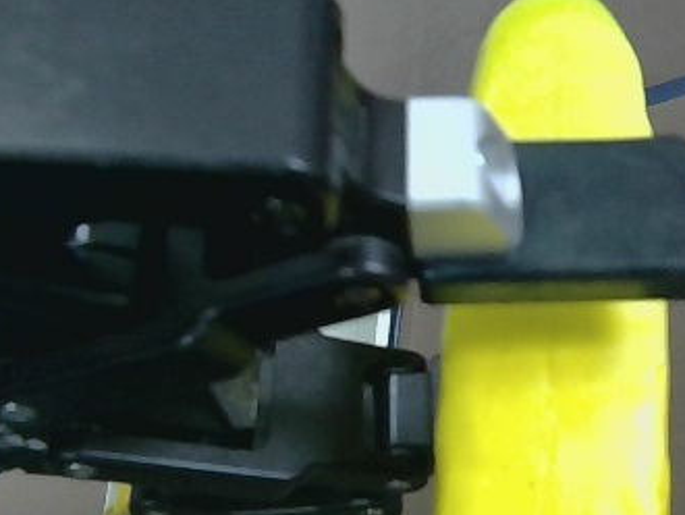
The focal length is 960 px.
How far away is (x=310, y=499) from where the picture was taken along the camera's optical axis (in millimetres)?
204

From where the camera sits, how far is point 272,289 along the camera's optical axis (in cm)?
12.2

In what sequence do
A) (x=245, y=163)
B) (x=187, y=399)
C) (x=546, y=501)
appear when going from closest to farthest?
(x=245, y=163), (x=546, y=501), (x=187, y=399)

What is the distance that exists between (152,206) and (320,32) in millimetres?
27

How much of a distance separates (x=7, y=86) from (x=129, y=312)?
4.0 centimetres

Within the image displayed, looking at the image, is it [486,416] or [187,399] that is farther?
[187,399]

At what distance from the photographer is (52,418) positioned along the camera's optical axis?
6.37 inches

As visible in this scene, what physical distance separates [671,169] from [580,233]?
15 millimetres

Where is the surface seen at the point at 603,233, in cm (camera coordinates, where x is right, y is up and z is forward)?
(3.2, 0.3, 11.8)

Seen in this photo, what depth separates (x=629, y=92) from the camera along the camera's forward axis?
5.71 inches

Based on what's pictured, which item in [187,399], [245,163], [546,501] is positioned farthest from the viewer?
[187,399]

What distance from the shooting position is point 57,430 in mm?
168

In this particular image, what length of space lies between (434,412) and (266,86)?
0.351 feet

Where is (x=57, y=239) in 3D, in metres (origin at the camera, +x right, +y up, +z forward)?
(-0.034, 0.002, 0.121)

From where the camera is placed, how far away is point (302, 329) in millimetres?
132

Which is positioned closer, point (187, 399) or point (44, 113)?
point (44, 113)

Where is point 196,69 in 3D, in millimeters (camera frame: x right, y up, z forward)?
(-15, 20, 106)

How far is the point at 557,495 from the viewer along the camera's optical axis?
123mm

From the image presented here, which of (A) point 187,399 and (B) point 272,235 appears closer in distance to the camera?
(B) point 272,235

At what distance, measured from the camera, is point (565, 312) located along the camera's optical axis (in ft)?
0.433

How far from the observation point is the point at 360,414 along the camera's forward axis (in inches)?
7.75

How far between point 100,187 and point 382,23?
1.977 ft
